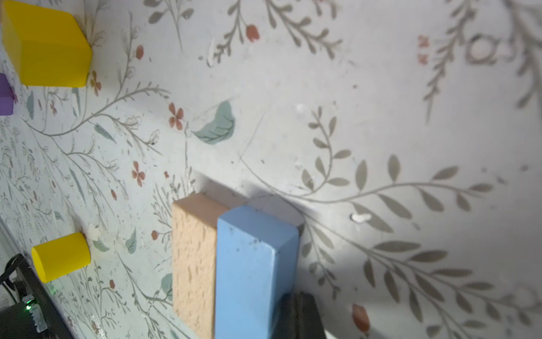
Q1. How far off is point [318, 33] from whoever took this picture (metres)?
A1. 0.074 metres

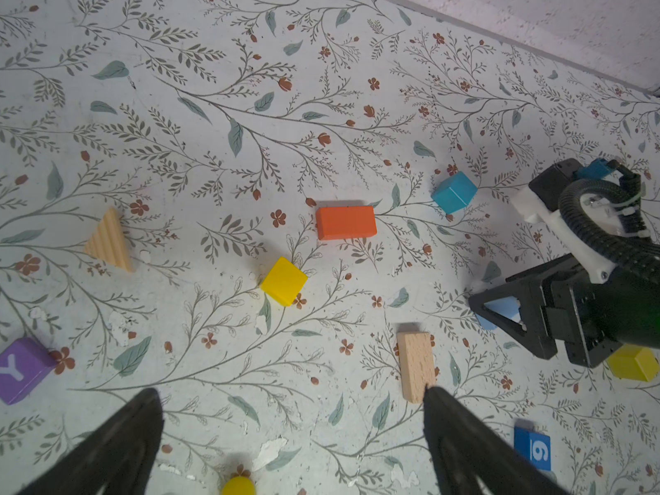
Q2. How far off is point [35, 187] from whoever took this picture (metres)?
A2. 0.205 metres

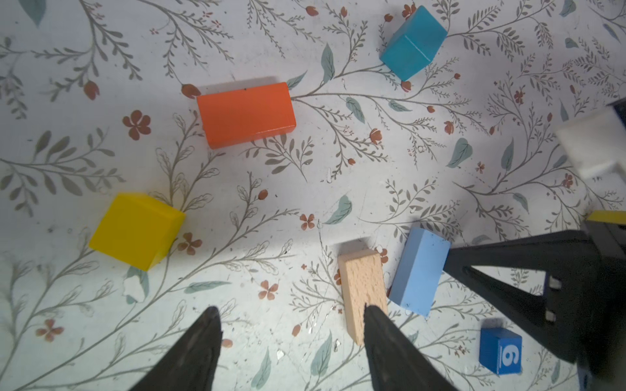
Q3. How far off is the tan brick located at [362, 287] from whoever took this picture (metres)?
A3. 0.162 metres

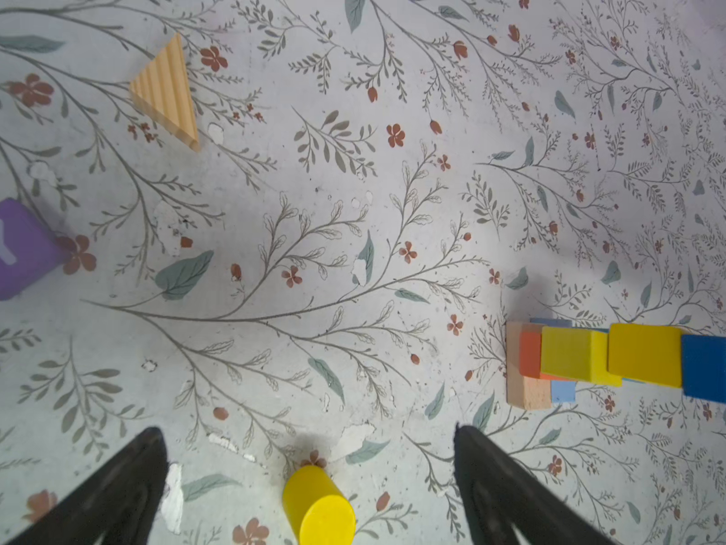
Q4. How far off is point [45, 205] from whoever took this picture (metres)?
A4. 0.122 metres

